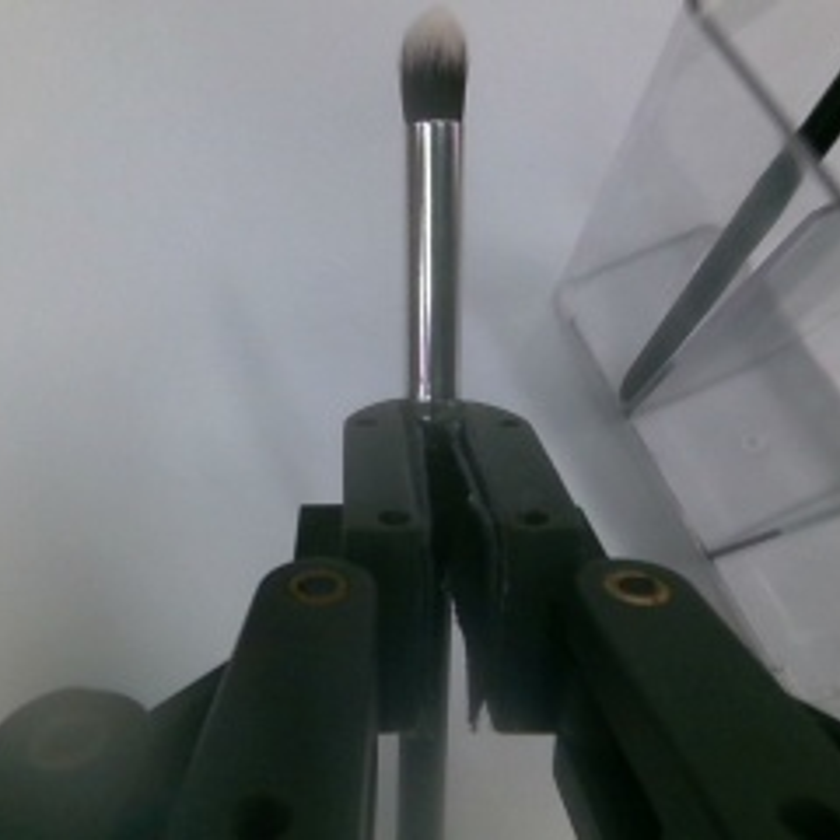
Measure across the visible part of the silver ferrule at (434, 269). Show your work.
Real span ≈ 3.0 cm
Endpoints: (434, 120), (434, 400)
Apparent span = 400 − 120 = 280 px
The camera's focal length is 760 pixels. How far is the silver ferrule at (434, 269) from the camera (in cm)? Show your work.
Distance = focal length × real span / apparent span = 760 × 3.0 / 280 = 8.1 cm
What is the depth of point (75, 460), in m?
0.202
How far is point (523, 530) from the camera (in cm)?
7.2
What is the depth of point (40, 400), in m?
0.207
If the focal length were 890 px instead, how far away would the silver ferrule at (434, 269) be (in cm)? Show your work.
Distance = focal length × real span / apparent span = 890 × 3.0 / 280 = 9.5 cm
